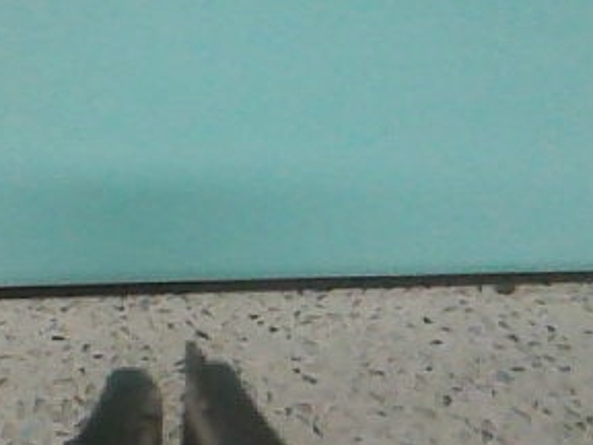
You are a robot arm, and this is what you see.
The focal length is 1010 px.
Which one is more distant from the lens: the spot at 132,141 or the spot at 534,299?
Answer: the spot at 534,299
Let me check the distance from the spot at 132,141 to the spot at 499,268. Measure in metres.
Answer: around 0.086 m
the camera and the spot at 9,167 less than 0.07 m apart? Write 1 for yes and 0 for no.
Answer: 0
